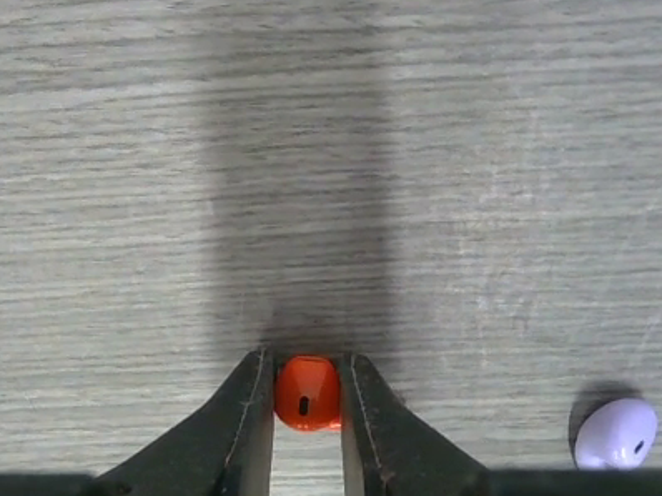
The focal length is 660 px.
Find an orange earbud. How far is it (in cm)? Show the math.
Pixel: (310, 381)
Opposite edges: (307, 357), (307, 430)
Apparent span = 430 − 357 = 73 px
Physical span ≈ 1.6 cm
Distance from the camera = focal length × physical span / apparent span = 660 × 1.6 / 73 = 14.5 cm
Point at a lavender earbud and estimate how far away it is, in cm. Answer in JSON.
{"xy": [616, 438], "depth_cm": 14.4}
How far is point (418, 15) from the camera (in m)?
0.118
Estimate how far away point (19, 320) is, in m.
0.148
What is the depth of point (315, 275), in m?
0.141
